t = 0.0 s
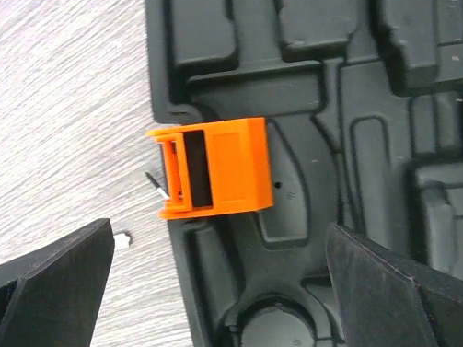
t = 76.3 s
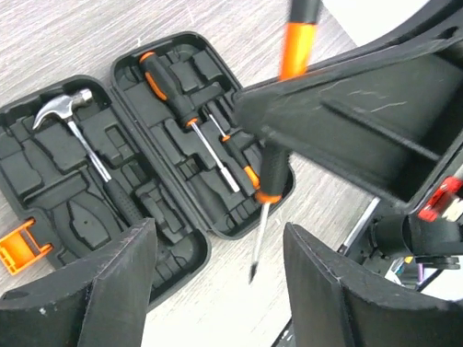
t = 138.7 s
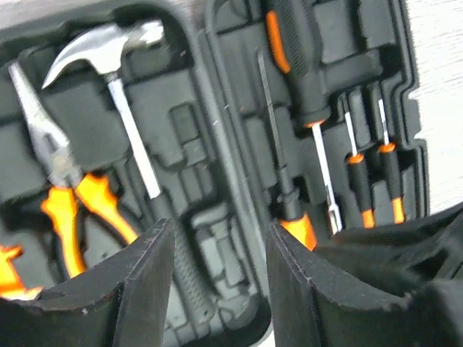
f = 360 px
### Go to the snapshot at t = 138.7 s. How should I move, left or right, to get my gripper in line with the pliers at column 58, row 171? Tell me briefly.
Going by the photo, left.

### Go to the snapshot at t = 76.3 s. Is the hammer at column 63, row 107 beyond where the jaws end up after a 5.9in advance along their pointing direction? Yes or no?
Yes

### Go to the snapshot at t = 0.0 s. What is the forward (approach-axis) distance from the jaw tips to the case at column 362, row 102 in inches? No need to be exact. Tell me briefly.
Looks like 2in.

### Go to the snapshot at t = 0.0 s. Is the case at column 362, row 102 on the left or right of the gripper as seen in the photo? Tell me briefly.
Should be right.

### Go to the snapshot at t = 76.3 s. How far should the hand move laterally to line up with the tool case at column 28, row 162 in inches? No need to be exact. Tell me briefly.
8in to the left to line up with the tool case at column 28, row 162.

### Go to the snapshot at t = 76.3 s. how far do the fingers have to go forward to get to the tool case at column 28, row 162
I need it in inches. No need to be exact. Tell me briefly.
Close to 7in.

